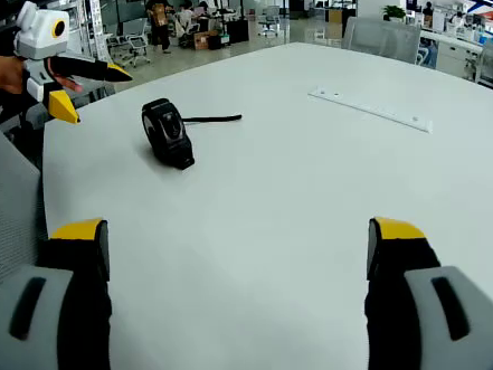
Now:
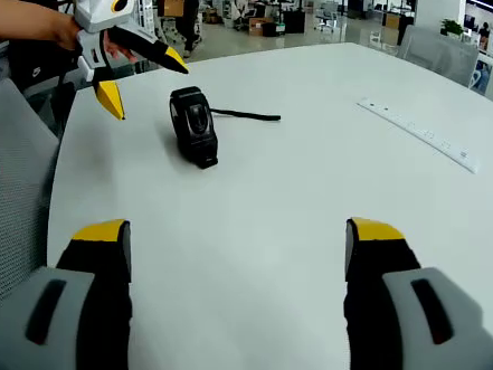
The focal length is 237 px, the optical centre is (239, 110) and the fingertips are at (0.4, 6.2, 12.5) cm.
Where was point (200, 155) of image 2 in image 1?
[178, 158]
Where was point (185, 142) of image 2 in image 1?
[161, 149]
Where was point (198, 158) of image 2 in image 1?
[176, 161]
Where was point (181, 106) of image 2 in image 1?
[154, 116]
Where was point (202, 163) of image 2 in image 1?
[181, 165]
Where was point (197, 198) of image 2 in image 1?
[180, 198]
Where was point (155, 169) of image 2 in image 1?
[136, 178]
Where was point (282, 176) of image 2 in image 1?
[253, 168]
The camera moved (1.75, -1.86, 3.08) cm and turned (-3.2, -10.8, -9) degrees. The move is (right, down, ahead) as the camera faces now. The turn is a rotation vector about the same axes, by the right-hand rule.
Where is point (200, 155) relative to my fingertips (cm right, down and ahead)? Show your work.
Same point in image 1: (178, 158)
Lens distortion: too large to triangulate
Estimated depth ≈ 31.4 cm
Right of the camera ≈ -5.3 cm
Down from the camera ≈ 6.1 cm
Offset = (right, down, depth) − fingertips = (-5.3, 6.1, 31.4) − (0.4, 6.2, 12.5) = (-5.7, -0.1, 18.9) cm
If I closed now, would that point be between the fingertips? no
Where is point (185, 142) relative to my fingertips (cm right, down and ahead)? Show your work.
Same point in image 1: (161, 149)
Lens distortion: too large to triangulate
Estimated depth ≈ 31.8 cm
Right of the camera ≈ -7.5 cm
Down from the camera ≈ 4.3 cm
Offset = (right, down, depth) − fingertips = (-7.5, 4.3, 31.8) − (0.4, 6.2, 12.5) = (-7.9, -1.9, 19.3) cm
If I closed now, would that point be between the fingertips? no
